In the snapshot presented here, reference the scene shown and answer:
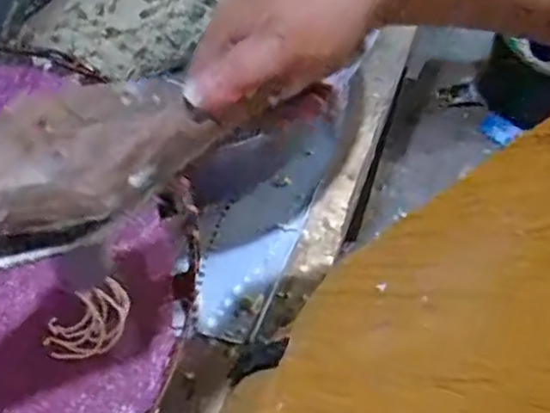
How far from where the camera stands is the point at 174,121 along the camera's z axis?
0.31 meters

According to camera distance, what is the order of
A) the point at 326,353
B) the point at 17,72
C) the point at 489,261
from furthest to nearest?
1. the point at 17,72
2. the point at 326,353
3. the point at 489,261

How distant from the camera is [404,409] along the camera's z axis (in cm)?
27.8

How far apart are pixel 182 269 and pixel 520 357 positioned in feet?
0.81

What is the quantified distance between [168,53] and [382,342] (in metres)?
0.52

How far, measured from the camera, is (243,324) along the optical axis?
25.44 inches

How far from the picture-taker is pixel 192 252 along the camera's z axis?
0.45 meters

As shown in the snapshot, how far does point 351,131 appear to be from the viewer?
0.75 m

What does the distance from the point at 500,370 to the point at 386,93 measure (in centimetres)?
56.9

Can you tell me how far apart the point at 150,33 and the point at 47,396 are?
0.45 meters

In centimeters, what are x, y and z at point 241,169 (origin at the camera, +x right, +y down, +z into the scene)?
(-3.4, -3.8, 69.6)

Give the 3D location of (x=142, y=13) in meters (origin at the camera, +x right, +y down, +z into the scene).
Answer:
(-0.146, -0.212, 0.737)

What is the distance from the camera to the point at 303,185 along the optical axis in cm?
70.8

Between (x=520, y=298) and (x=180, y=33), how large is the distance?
556 millimetres

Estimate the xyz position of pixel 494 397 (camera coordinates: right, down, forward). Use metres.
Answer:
(0.082, 0.071, 0.250)

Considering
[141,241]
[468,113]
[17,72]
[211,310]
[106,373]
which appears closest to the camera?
[106,373]

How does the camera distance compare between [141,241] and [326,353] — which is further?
[141,241]

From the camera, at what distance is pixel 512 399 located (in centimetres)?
24.4

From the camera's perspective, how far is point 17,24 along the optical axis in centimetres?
73.0

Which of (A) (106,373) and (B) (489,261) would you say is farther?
(A) (106,373)

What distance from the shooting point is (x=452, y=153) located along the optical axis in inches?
62.50

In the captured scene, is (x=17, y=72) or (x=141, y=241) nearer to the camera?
(x=141, y=241)

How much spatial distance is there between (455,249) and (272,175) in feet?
1.30
